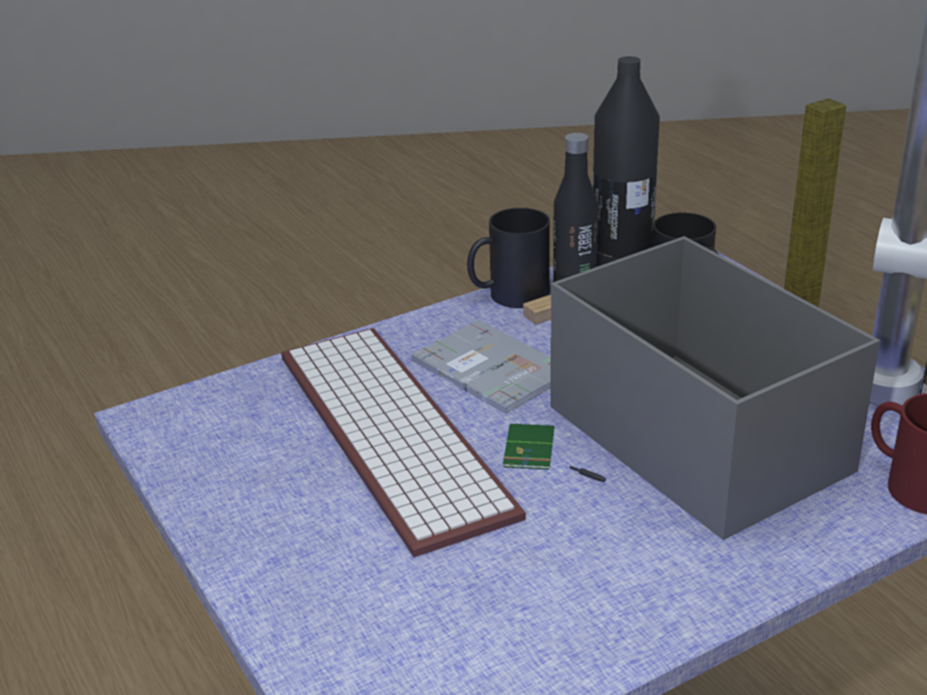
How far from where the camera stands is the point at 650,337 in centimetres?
151.6

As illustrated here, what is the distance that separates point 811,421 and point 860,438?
101 millimetres

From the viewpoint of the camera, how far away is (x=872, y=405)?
4.777 ft

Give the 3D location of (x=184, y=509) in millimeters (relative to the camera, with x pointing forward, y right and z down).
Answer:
(1332, -305, 177)

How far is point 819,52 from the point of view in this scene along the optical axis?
14.786 feet

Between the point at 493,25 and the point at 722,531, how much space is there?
3.415m

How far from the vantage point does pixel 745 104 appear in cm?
459.7

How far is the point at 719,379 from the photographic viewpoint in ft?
4.918

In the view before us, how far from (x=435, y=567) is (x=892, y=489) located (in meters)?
0.497

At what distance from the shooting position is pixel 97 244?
3876mm

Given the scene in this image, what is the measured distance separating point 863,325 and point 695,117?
5.107 ft

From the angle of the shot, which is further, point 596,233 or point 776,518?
point 596,233

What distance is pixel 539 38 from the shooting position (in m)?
4.423

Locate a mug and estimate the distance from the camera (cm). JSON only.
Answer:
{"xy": [516, 257], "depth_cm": 164.1}

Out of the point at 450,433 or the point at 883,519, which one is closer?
the point at 883,519

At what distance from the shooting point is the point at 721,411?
3.916 feet

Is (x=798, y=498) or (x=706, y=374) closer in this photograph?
(x=798, y=498)

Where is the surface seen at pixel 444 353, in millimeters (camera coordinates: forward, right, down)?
(1569, -24, 8)
